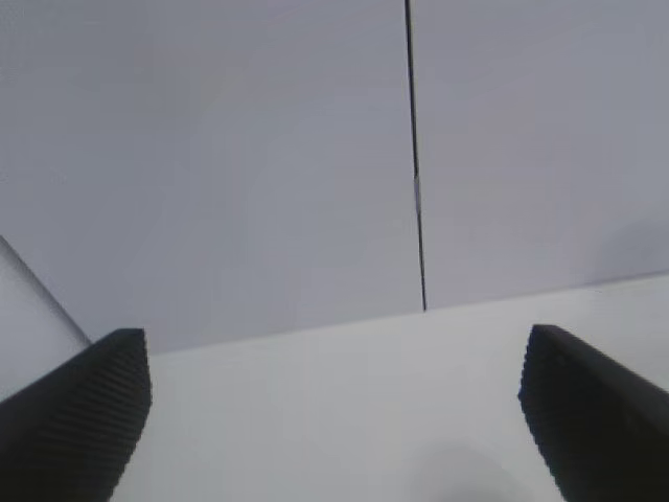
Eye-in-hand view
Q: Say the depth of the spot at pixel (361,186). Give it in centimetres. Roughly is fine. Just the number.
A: 50
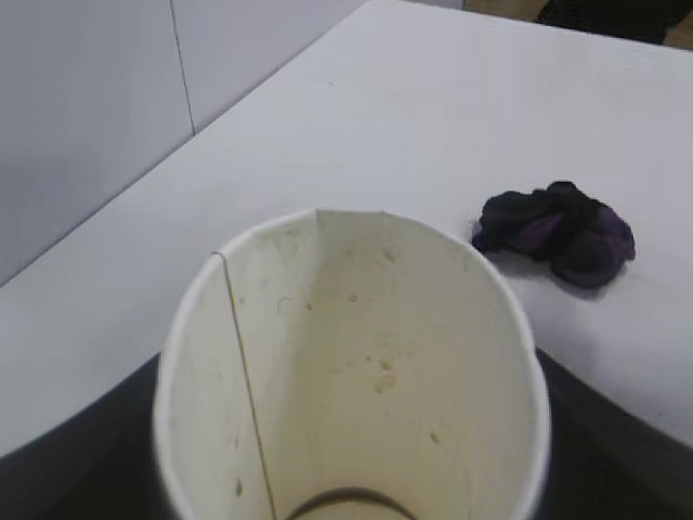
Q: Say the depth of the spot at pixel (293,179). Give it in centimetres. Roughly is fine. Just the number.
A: 43
